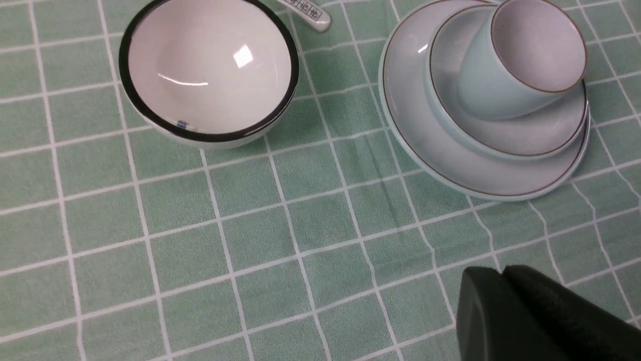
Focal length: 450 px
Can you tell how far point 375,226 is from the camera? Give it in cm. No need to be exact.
34 cm, roughly.
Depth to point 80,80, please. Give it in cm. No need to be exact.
The depth is 33 cm.
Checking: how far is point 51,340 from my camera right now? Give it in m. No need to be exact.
Point 51,340 sits about 0.28 m away.
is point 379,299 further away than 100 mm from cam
yes
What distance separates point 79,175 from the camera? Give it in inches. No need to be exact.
About 12 in.
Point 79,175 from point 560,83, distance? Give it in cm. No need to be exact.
That's roughly 33 cm.
